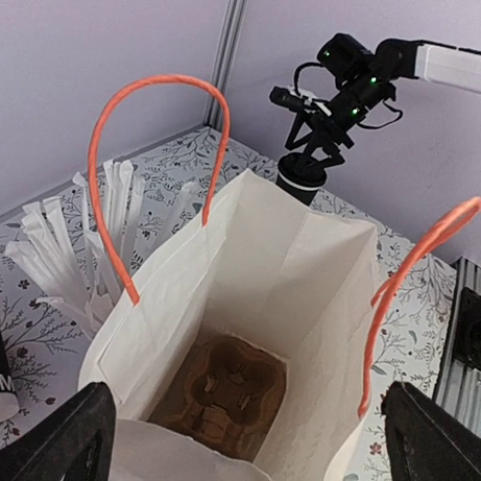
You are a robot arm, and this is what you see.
the brown cardboard cup carrier located at (225, 387) lateral side	left
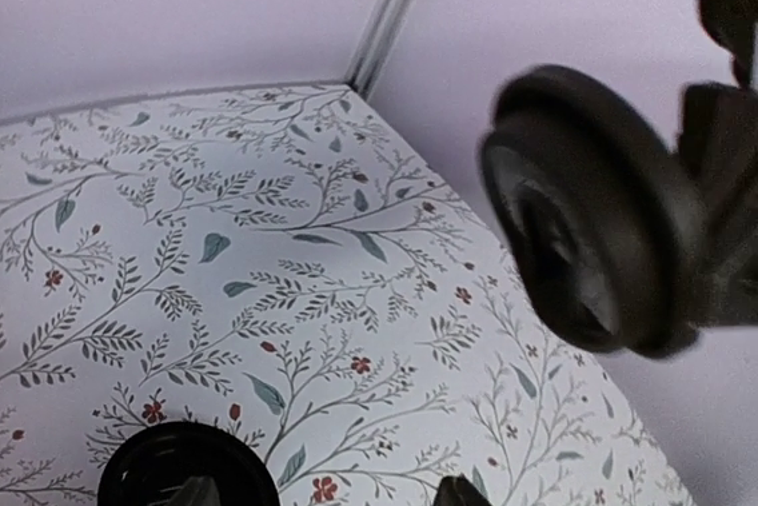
the black lid located at (158, 483) lateral side	left
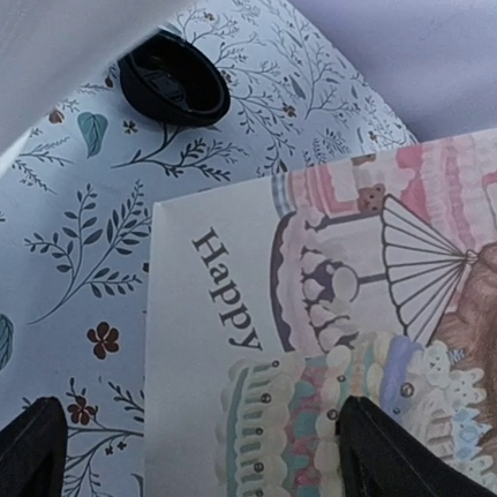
the loose black lid lateral side	left
